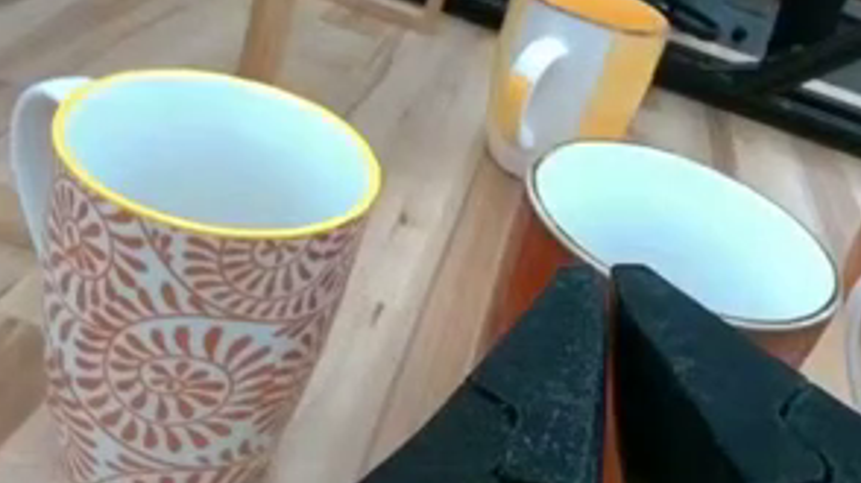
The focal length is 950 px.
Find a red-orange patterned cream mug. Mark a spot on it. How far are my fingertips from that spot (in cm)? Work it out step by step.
Where the fingertips would meet: pixel (605, 310), depth: about 11.0 cm
Red-orange patterned cream mug: pixel (200, 314), depth: about 23.3 cm
Ahead = object depth - fingertip depth = 23.3 - 11.0 = 12.3 cm
Right of the fingertips: about -8.8 cm
Down from the fingertips: about 2.3 cm
Distance = sqrt(ahead^2 + right^2 + down^2) = sqrt(12.3^2 + (-8.8)^2 + 2.3^2) = 15.3 cm
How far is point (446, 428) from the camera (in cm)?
6.7
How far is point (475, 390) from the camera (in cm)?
7.3
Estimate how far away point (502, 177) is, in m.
0.54
